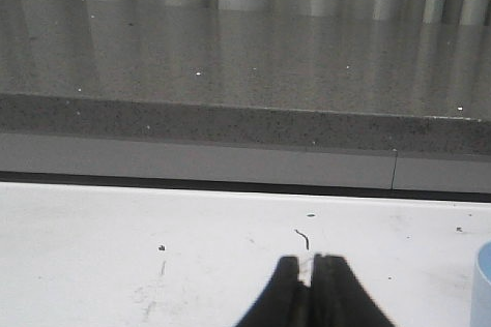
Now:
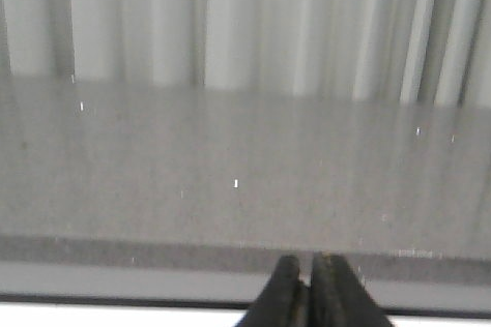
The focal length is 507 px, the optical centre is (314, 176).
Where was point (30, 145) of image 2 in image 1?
[38, 38]
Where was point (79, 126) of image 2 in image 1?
[89, 28]
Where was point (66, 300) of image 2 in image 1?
[79, 176]
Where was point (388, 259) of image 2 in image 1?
[422, 124]
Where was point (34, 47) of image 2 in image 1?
out of view
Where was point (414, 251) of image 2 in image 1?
[450, 117]
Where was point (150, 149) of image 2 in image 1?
[163, 44]
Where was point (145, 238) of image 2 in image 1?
[160, 101]
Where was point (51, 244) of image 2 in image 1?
[60, 107]
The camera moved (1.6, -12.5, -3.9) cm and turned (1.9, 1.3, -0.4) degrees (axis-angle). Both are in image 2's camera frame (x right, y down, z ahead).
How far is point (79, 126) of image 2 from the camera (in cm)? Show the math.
Same point in image 1: (89, 28)
Lens distortion: small
Corrected for the turn = (89, 28) rotated by (-1.9, -1.3, 0.4) degrees = (78, 43)
Parallax in y = 43 - 126 = -83 px
Pixels from centre = 43 - 176 = -133 px
Depth = (focal length * move down - pixels from centre * move ahead) / parallax = (507 * (-12.5) - (-133) * (-3.9)) / (-83) = (-6337.5 - 518.7) / (-83) = -6856.2 / (-83) = 82.6 cm
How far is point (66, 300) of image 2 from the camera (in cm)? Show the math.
Same point in image 1: (79, 176)
Lens distortion: small
Corrected for the turn = (79, 176) rotated by (-1.9, -1.3, 0.4) degrees = (65, 191)
Parallax in y = 191 - 300 = -109 px
Pixels from centre = 191 - 176 = 15 px
Depth = (focal length * move down - pixels from centre * move ahead) / parallax = (507 * (-12.5) - 15 * (-3.9)) / (-109) = (-6337.5 - (-58.5)) / (-109) = -6279 / (-109) = 57.6 cm
